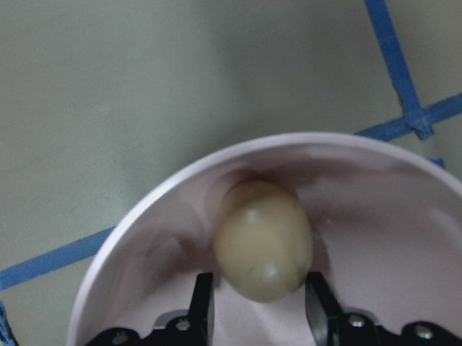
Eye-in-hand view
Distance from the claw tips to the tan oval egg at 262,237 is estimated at 0.04 m.
